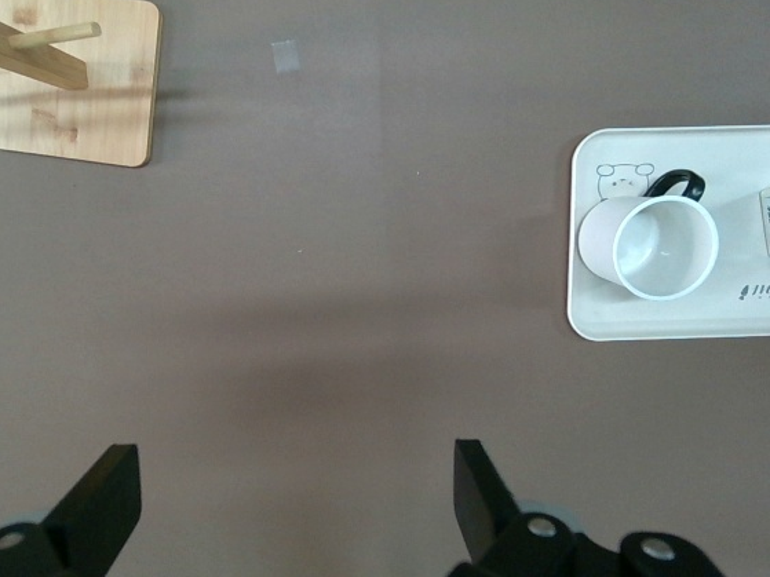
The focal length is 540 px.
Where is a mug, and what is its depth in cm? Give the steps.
Position in the image: (652, 243)
Edge pixels: (633, 198), (677, 297)
Apparent size = sqrt((677 - 633)^2 + (297 - 198)^2) = 108 px
Physical size ≈ 10.1 cm
Distance = focal length * physical size / apparent size = 540 * 10.1 / 108 = 50.5 cm
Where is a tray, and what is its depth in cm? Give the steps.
Position in the image: (615, 163)
Edge pixels: (668, 128), (668, 338)
Apparent size = 338 - 128 = 210 px
Physical size ≈ 22.0 cm
Distance = focal length * physical size / apparent size = 540 * 22.0 / 210 = 56.6 cm
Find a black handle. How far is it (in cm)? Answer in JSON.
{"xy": [667, 181], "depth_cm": 53.7}
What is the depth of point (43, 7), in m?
0.509
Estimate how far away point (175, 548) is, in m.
0.596
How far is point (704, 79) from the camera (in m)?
0.534
